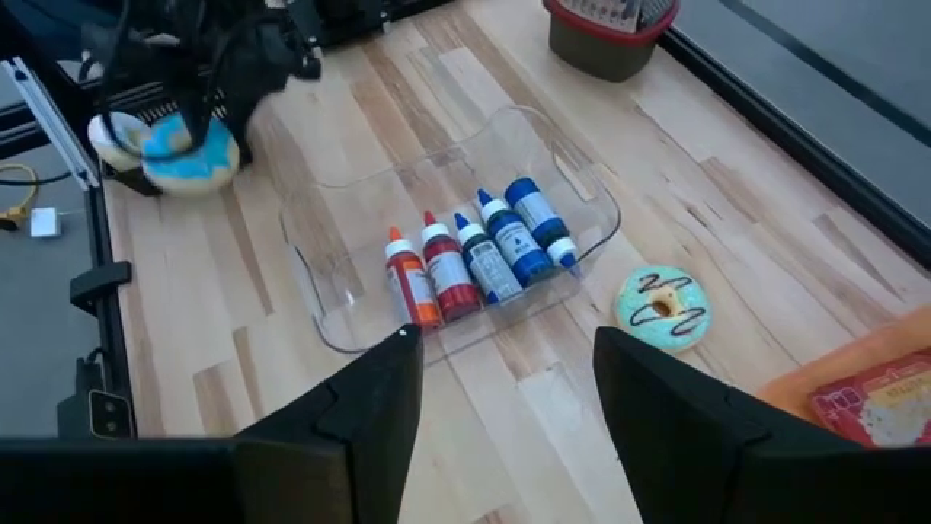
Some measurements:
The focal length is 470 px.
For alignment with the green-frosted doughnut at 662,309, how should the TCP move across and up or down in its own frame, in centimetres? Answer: 16.7 cm right, 13.3 cm down
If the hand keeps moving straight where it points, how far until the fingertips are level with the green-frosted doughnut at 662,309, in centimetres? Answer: 29.1 cm
